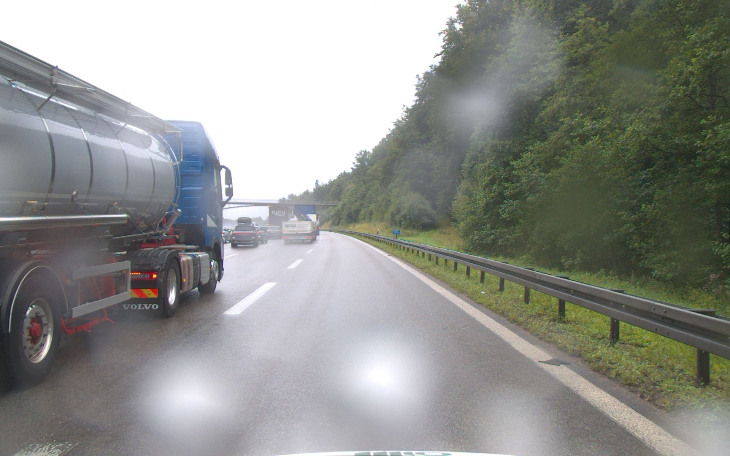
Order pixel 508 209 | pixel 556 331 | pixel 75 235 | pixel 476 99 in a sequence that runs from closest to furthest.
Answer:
1. pixel 75 235
2. pixel 556 331
3. pixel 508 209
4. pixel 476 99

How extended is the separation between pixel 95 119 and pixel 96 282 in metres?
2.15

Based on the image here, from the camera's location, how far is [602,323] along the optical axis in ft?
31.1

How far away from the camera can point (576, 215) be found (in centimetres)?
2296

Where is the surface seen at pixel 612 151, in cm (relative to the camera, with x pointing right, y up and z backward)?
(725, 209, -1845)

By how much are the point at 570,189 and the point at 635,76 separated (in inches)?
213

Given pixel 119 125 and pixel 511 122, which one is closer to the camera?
pixel 119 125

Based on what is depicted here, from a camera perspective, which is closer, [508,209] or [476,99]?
[508,209]

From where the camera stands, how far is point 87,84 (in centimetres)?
738

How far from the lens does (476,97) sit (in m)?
63.0

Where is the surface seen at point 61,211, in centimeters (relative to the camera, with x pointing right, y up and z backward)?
(-357, 14, -709)

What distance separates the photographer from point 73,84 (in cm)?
709

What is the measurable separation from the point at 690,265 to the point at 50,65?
17205 mm

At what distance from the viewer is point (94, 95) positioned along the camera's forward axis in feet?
25.1

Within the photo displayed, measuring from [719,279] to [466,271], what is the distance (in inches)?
291

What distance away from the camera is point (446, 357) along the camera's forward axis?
288 inches

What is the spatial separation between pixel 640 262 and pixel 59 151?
19.5 meters

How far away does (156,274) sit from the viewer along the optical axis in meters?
9.57

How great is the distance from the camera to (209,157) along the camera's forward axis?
44.3 ft

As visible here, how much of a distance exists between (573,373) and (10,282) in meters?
5.51

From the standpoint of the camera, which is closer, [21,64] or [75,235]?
[21,64]

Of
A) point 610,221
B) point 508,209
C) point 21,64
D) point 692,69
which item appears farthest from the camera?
point 508,209

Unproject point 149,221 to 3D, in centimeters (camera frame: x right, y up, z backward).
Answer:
(-381, 5, -1055)
